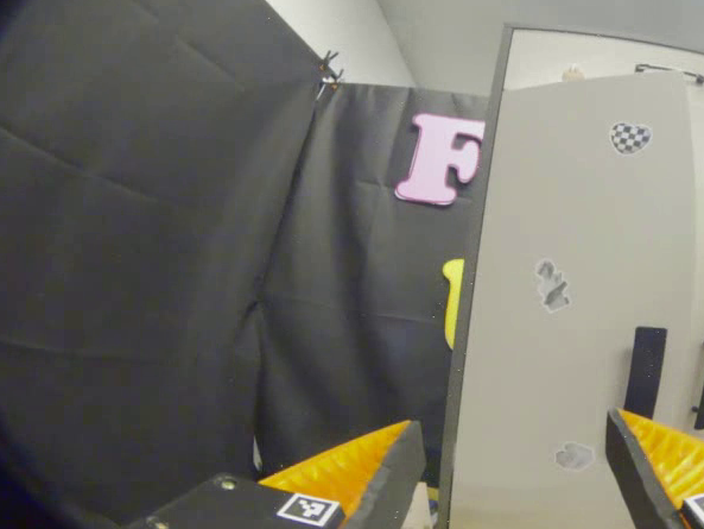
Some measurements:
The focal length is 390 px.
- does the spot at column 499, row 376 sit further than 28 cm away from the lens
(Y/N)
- Y.
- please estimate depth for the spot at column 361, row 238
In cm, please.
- Roughly 111.5 cm.
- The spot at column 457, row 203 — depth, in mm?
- Roughly 1076 mm.
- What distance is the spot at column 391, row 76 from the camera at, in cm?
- Roughly 232.7 cm.
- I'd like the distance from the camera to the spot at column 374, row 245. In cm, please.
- Roughly 110.2 cm.
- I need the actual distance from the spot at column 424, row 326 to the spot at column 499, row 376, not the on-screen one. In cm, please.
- Roughly 60.3 cm.
